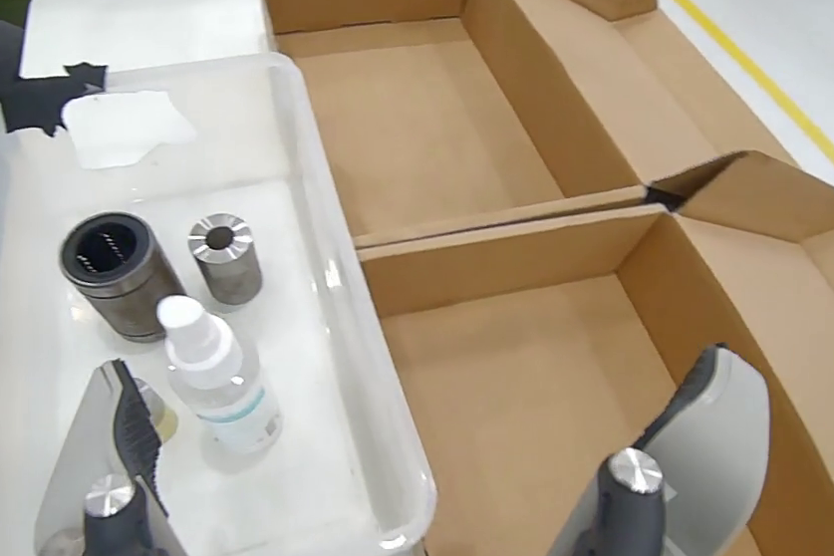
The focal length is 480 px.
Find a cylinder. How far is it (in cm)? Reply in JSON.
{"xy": [103, 241], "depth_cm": 27.9}
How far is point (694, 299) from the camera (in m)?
0.30
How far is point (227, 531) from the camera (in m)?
0.27
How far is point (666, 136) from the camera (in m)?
0.40
